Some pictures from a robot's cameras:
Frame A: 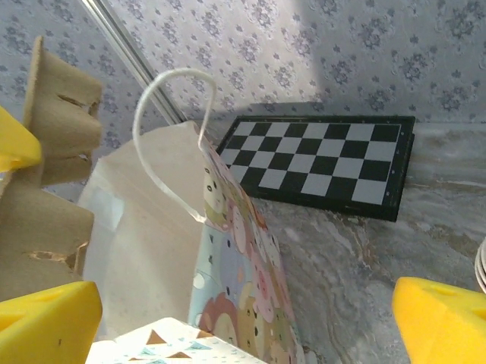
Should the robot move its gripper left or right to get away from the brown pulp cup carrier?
right
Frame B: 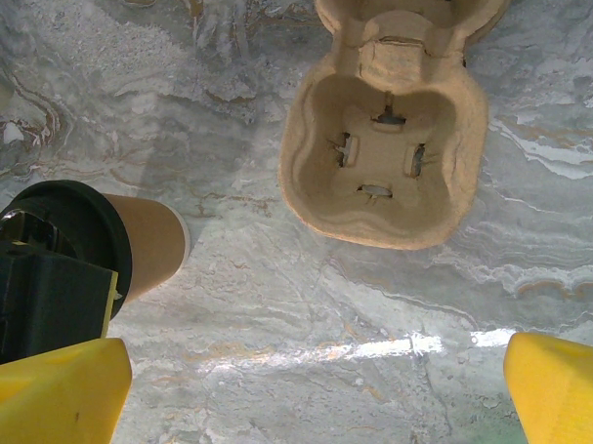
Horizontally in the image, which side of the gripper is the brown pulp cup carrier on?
right
